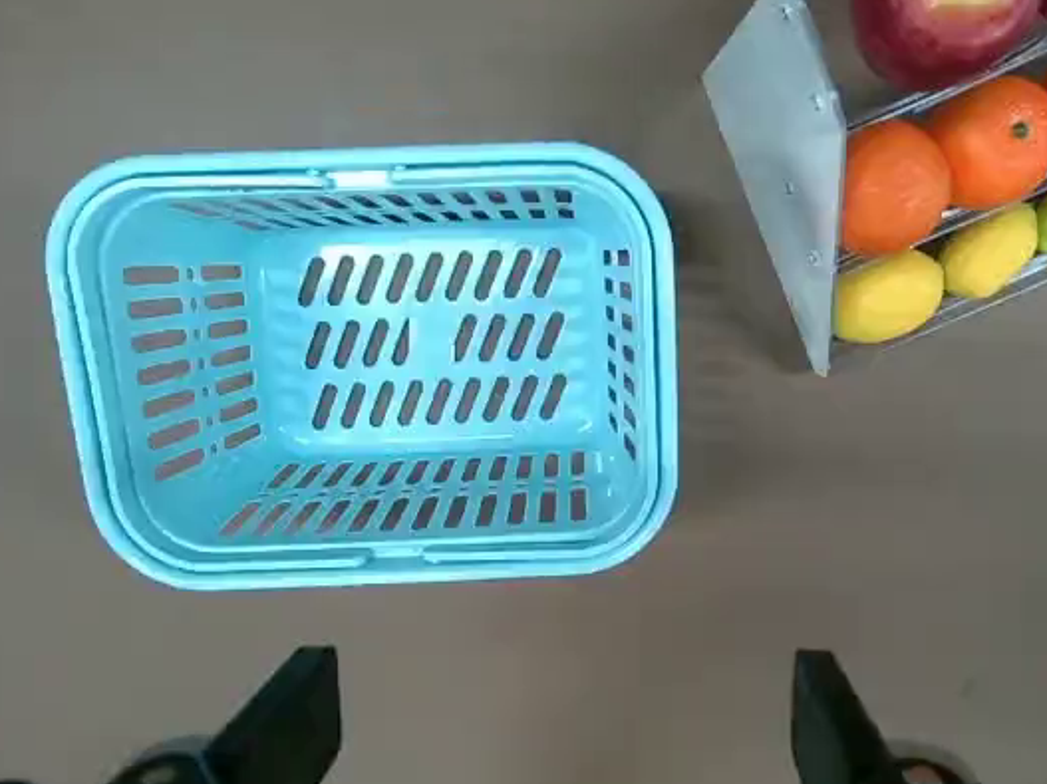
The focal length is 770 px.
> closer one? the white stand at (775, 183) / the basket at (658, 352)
basket
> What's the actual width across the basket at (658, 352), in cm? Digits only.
32.4
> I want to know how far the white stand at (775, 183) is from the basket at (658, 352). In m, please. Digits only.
0.159
